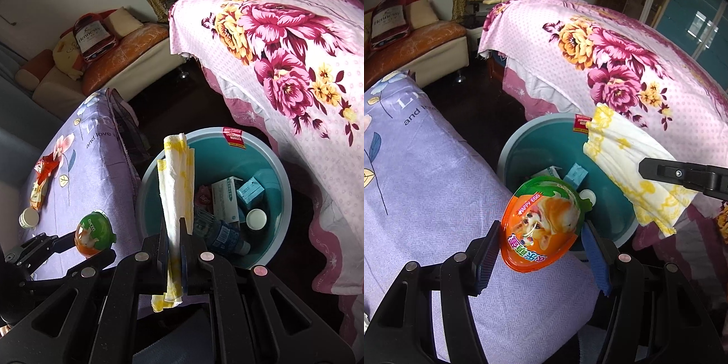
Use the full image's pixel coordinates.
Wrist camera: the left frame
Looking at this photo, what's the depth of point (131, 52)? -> Approximately 73.9 cm
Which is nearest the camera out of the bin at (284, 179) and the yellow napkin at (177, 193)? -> The yellow napkin
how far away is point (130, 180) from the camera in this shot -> Approximately 28.6 cm
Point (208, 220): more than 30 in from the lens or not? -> No
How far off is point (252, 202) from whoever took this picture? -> Approximately 32.7 cm
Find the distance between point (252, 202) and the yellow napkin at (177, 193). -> Approximately 25.0 cm
